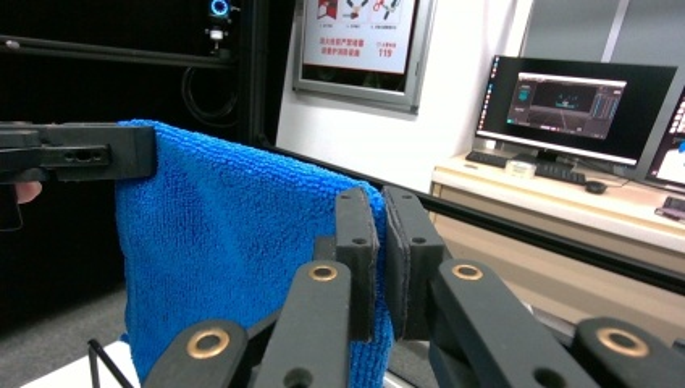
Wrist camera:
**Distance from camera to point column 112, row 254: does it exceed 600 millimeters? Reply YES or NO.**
YES.

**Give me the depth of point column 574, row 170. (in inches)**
55.0 inches.

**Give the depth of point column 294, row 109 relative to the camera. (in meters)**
1.677 meters.

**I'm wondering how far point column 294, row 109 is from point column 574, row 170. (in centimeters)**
122.9 centimeters.

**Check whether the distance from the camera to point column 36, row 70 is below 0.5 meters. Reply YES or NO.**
NO.

